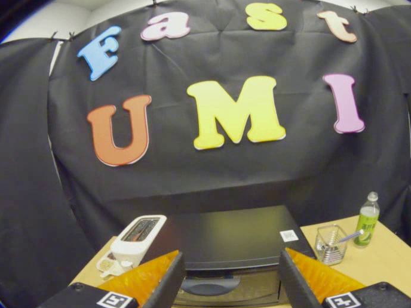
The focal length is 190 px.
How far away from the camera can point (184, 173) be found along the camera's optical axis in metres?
0.742

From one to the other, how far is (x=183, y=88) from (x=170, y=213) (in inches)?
23.05

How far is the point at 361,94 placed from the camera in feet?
1.998

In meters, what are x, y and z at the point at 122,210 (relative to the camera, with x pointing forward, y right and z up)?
(0.783, -0.386, -0.276)

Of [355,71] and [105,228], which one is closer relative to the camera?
[355,71]

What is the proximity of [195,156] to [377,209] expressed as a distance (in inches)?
25.92

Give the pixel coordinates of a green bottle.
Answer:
(367, 219)

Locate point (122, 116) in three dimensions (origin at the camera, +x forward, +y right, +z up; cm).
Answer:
(76.8, -36.1, 19.3)

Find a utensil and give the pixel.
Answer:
(350, 236)

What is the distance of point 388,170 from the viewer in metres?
0.602

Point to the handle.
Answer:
(210,285)

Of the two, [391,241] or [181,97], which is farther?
[181,97]

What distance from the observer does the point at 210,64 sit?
713 mm

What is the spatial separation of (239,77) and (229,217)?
589 millimetres

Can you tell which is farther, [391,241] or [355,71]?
[355,71]

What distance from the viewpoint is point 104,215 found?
31.54 inches

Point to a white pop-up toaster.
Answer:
[137, 237]

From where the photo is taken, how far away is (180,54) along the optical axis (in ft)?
2.383

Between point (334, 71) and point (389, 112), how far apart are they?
1.243 feet

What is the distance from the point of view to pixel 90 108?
0.788m

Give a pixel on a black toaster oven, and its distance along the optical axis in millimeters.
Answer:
(229,241), 350 millimeters

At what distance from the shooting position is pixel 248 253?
0.295 metres
